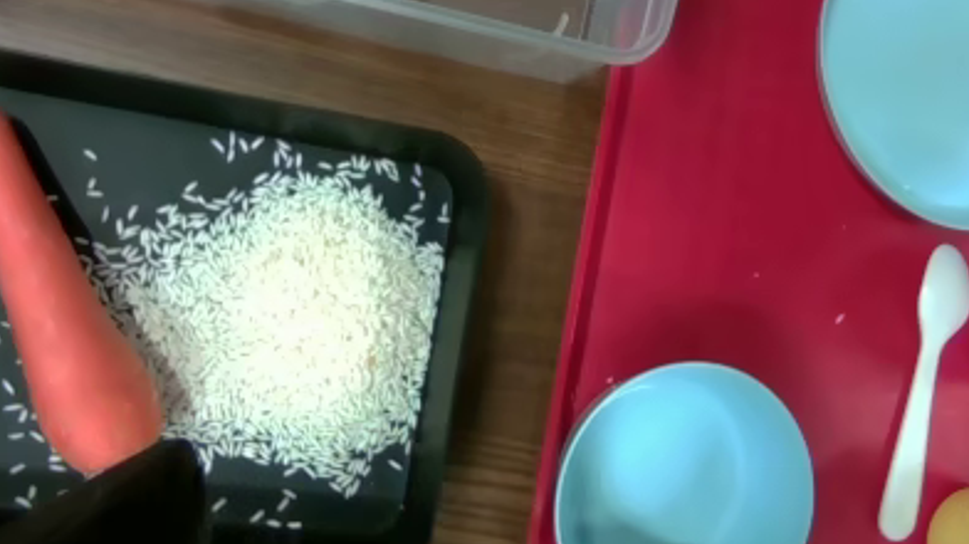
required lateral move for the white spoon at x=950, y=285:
right
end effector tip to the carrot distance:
274 millimeters
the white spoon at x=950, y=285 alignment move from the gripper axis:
right by 190 millimeters, down by 163 millimeters
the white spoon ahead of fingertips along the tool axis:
301 millimeters
